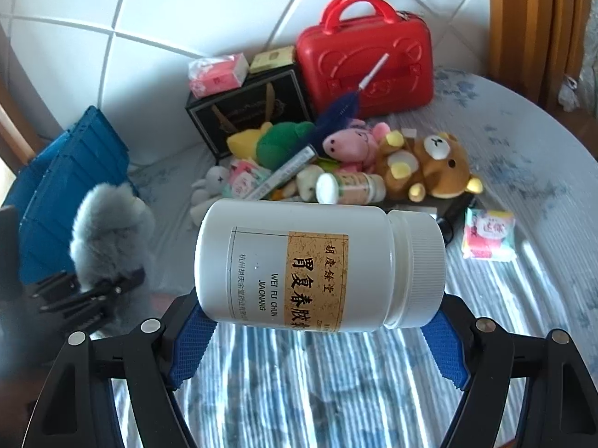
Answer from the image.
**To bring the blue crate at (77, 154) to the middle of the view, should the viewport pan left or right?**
left

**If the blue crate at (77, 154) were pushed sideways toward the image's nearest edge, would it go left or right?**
left

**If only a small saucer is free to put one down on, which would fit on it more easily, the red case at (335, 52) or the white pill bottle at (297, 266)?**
the white pill bottle

